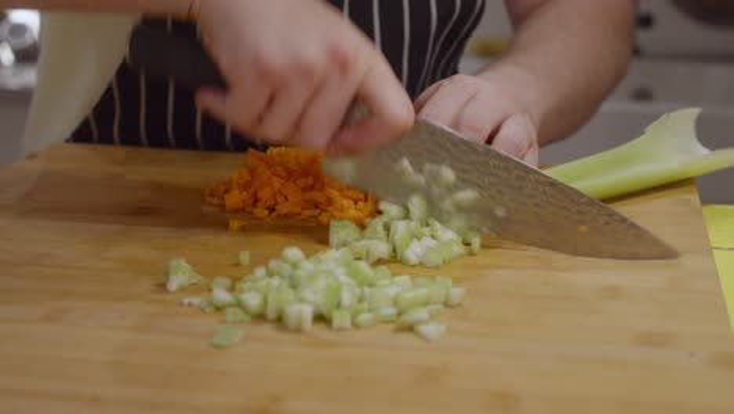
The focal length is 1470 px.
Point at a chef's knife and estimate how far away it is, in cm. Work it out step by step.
Position in the image: (468, 159)
Edge pixels: (129, 50), (670, 257)
Span in pixels = sqrt((670 - 129)**2 + (257 - 50)**2) = 579 px
Actual span ~ 31.8 cm
Distance = focal length * actual span / span in pixels = 1470 * 31.8 / 579 = 80.7 cm
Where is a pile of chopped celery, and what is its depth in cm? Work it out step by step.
Position in the image: (352, 268)
Edge pixels: (182, 303), (477, 234)
Span in pixels = sqrt((477 - 182)**2 + (303 - 234)**2) = 303 px
Actual span ~ 15.4 cm
Distance = focal length * actual span / span in pixels = 1470 * 15.4 / 303 = 74.7 cm
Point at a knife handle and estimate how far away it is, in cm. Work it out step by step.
Position in the image: (187, 63)
Edge pixels: (130, 44), (363, 116)
Span in pixels = sqrt((363 - 130)**2 + (116 - 44)**2) = 244 px
Actual span ~ 12.9 cm
Distance = focal length * actual span / span in pixels = 1470 * 12.9 / 244 = 77.7 cm
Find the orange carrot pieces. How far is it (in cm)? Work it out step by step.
Position in the image: (287, 190)
Edge pixels: (206, 188), (375, 201)
Span in pixels = sqrt((375 - 206)**2 + (201 - 188)**2) = 169 px
Actual span ~ 10.0 cm
Distance = focal length * actual span / span in pixels = 1470 * 10.0 / 169 = 87.0 cm
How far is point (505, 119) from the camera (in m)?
0.908
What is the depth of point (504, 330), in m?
0.717
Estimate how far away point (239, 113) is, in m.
0.753
